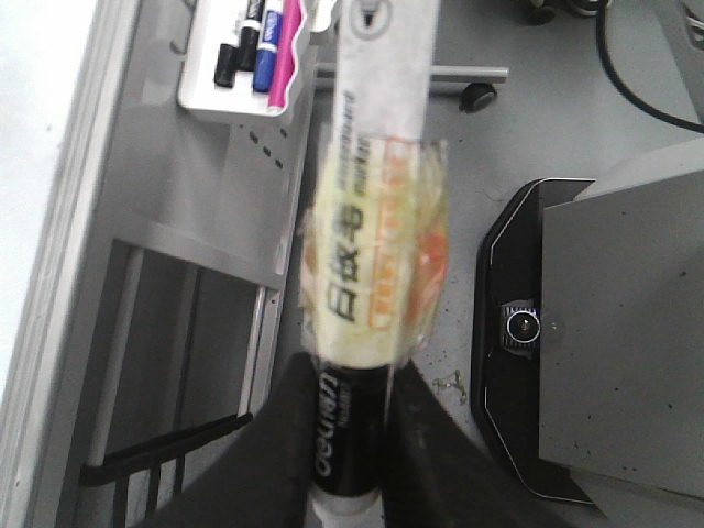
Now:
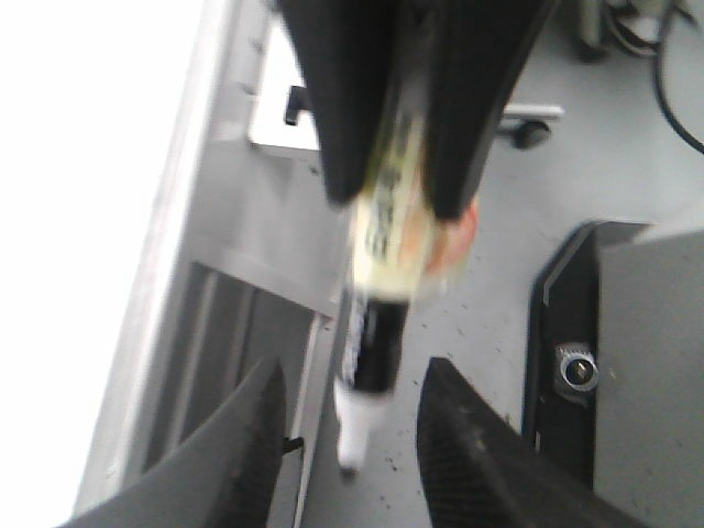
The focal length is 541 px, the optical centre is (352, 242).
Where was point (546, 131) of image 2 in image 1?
[492, 93]
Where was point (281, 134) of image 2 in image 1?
[209, 97]
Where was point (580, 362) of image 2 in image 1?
[523, 317]
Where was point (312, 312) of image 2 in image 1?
[257, 286]
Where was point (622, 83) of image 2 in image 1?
[564, 41]
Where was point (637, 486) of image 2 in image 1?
[579, 436]
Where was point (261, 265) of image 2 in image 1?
[196, 238]
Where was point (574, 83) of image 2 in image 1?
[518, 41]
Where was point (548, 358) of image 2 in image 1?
[494, 315]
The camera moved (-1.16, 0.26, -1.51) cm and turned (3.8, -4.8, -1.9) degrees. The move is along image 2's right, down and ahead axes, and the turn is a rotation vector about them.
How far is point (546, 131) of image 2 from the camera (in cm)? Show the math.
Match in image 1: (492, 93)
Lens distortion: small
Without the rotation = (492, 93) rotated by (-3.8, 4.8, 1.9) degrees = (543, 133)
Disparity in x = 543 − 546 = -3 px, too small to triangulate
Depth ≈ 102.7 cm
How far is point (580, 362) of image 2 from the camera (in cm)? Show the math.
Match in image 1: (523, 317)
Lens distortion: small
Without the rotation = (523, 317) rotated by (-3.8, 4.8, 1.9) degrees = (573, 364)
Disparity in x = 573 − 580 = -7 px, too small to triangulate
Depth ≈ 77.9 cm
